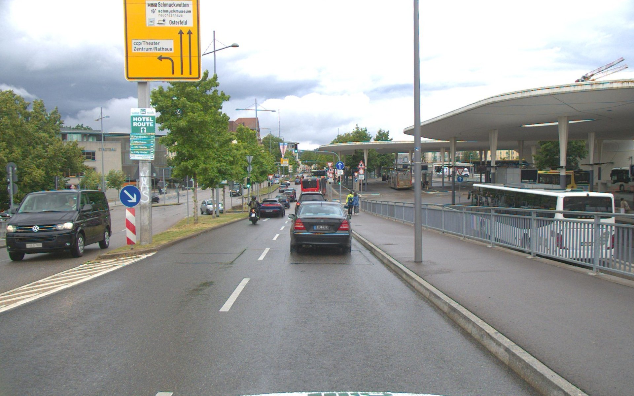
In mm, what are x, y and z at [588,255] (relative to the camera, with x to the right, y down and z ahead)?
(4707, 1018, 9418)

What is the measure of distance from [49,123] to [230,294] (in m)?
51.5

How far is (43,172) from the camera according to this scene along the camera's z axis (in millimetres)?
43215

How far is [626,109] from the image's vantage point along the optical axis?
27080mm

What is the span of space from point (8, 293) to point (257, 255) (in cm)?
614

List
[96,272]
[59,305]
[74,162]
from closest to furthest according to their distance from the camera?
[59,305]
[96,272]
[74,162]

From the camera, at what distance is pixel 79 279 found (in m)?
10.0

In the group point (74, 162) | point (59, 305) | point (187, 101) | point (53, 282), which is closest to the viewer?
point (59, 305)

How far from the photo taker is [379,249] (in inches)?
556

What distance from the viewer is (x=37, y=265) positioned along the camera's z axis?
44.6 ft

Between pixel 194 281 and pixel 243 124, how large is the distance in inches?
1787

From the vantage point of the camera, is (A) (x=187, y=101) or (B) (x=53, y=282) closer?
(B) (x=53, y=282)

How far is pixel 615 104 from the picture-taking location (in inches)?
1019

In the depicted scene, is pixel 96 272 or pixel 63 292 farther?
pixel 96 272

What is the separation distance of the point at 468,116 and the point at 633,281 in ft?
92.6

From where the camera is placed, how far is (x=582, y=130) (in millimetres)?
47153

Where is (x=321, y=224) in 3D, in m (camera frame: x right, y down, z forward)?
(-0.01, 0.73, 13.67)

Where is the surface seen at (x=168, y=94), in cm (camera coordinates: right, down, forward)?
(-776, -485, 2694)

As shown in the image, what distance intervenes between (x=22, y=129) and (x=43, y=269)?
126 ft

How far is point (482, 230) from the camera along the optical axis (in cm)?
1491

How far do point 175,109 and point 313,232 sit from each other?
15.2 metres

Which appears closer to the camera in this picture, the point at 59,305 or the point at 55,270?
the point at 59,305

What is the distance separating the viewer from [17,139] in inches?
1747
